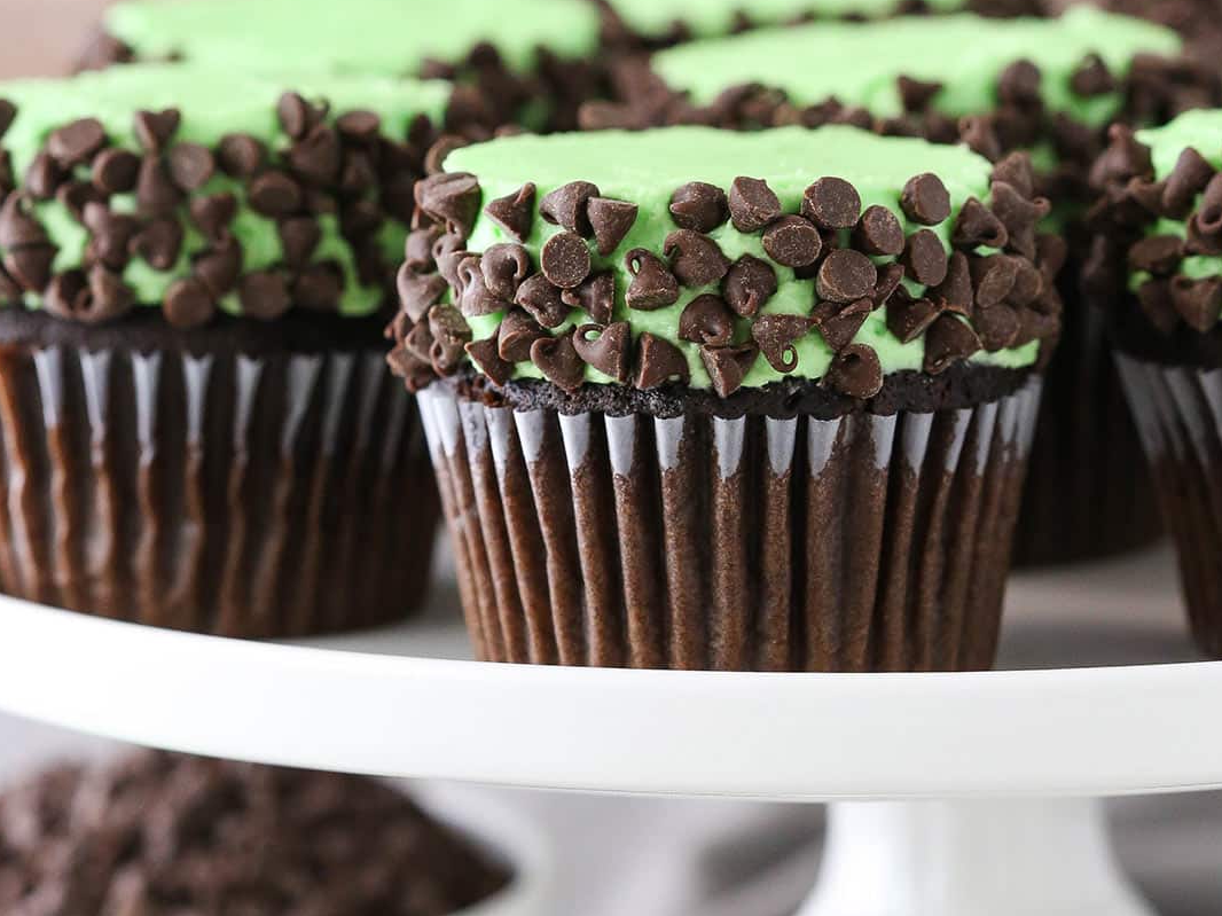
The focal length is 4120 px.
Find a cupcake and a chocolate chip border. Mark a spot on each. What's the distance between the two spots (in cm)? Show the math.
Cupcake: pixel (731, 392), depth ≈ 42.8 cm
Chocolate chip border: pixel (723, 284), depth ≈ 42.7 cm
Offset in the image plane ≈ 1.1 cm
Depth offset = 42.8 - 42.7 = 0.1 cm
Distance = √(offset in the image plane² + depth offset²) = √(1.1² + 0.1²) = 1.1 cm
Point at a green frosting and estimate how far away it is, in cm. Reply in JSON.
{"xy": [726, 163], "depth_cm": 44.2}
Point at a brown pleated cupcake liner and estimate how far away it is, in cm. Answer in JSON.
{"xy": [729, 532], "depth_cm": 44.2}
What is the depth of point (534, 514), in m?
0.450
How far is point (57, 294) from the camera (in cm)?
46.8
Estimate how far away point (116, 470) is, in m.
0.483
